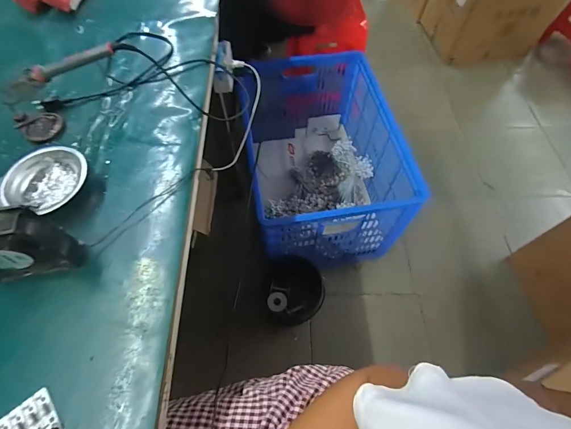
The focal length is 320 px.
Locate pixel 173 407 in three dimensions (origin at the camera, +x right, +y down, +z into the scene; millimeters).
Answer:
(-167, 287, 475)

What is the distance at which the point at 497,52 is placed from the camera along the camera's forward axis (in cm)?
166.7

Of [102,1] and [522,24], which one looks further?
[522,24]

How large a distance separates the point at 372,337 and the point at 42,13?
4.278 feet

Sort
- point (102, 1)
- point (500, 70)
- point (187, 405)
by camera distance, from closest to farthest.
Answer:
1. point (187, 405)
2. point (102, 1)
3. point (500, 70)

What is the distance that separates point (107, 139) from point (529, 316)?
4.296 ft

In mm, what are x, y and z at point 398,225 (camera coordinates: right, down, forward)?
(349, 32, 983)

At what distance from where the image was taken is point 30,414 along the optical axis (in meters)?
0.375

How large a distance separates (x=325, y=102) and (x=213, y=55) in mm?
702

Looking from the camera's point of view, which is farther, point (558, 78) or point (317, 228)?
point (558, 78)

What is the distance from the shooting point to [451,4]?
152.1 centimetres

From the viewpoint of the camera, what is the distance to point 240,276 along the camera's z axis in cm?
110.9

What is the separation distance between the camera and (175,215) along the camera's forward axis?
0.505 metres

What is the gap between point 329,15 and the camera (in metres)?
1.248

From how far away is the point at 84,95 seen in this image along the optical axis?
639 millimetres

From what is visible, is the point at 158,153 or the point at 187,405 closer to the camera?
the point at 187,405

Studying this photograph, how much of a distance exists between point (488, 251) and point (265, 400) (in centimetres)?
112.0

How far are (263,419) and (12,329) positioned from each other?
1.206 feet

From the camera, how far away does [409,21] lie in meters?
1.864

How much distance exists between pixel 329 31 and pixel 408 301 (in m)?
1.084

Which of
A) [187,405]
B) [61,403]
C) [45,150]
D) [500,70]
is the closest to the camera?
[61,403]

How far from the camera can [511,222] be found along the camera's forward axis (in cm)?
118.2

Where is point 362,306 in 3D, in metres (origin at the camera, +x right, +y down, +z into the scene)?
(0.277, 0.329, 1.143)
